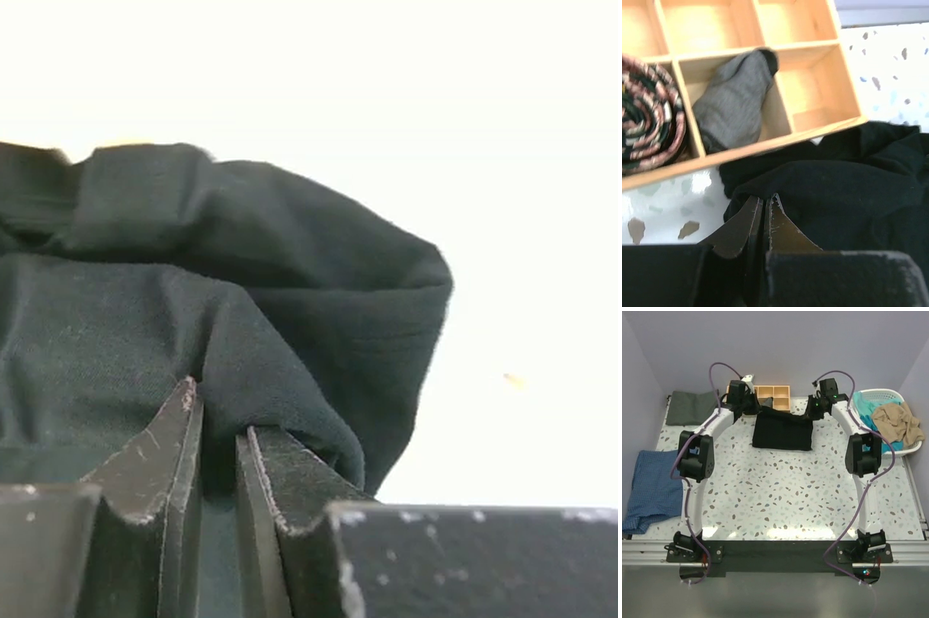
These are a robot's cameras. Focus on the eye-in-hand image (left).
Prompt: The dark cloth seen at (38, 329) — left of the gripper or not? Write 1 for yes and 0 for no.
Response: 1

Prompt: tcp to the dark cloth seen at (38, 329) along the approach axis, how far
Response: 1.6 cm

